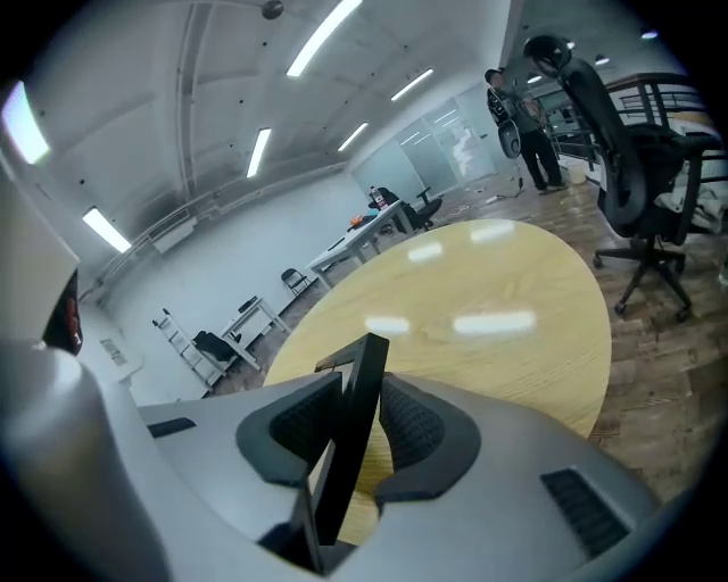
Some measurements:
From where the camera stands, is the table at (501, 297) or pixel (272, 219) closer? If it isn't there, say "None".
The table at (501, 297).
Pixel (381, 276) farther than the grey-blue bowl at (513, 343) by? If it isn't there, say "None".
None
